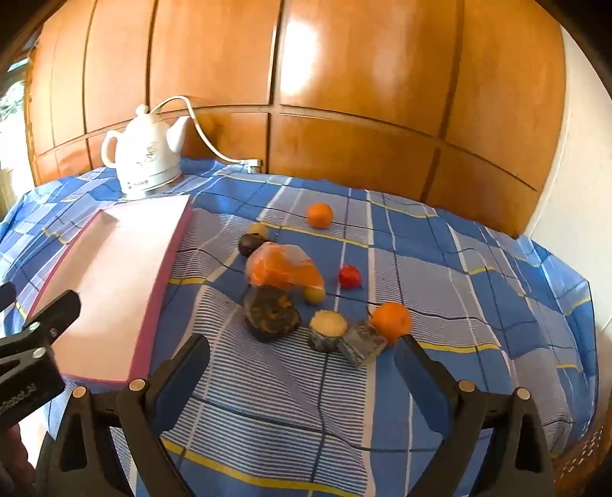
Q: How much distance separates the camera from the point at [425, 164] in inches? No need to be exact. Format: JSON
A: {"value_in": 18}
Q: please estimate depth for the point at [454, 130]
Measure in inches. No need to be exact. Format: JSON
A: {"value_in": 15}
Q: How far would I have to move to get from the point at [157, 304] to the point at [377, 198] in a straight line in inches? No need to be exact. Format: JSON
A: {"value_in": 18}
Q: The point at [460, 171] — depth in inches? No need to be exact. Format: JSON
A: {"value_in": 17}
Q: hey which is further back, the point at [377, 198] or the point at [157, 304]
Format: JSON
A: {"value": "point at [377, 198]"}
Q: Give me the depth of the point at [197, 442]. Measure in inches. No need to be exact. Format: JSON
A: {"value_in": 5}
